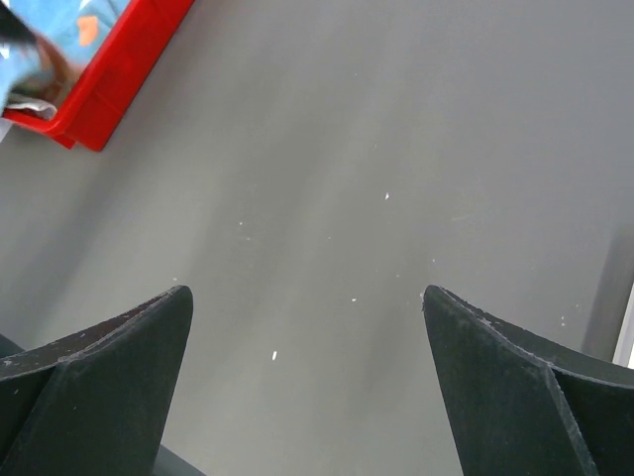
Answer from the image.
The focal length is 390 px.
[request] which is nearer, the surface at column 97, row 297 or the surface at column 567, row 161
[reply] surface at column 567, row 161
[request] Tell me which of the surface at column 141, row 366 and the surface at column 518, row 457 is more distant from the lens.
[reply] surface at column 141, row 366
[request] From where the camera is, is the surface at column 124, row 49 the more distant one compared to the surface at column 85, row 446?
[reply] yes
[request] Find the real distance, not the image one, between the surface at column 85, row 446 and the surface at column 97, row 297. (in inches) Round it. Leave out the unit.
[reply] 16
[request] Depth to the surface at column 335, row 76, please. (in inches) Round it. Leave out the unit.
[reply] 18
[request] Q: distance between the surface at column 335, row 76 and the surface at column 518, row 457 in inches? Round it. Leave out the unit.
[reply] 17
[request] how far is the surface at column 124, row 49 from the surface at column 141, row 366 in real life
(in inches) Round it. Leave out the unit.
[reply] 20
